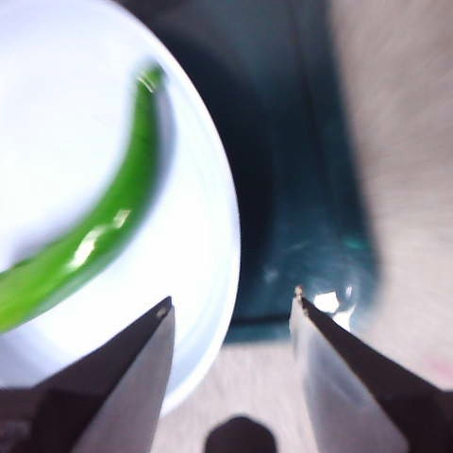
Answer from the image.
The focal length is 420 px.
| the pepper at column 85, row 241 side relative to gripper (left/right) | left |
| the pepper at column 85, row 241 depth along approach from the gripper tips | 70mm |
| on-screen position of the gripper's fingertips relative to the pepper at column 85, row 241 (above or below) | below |
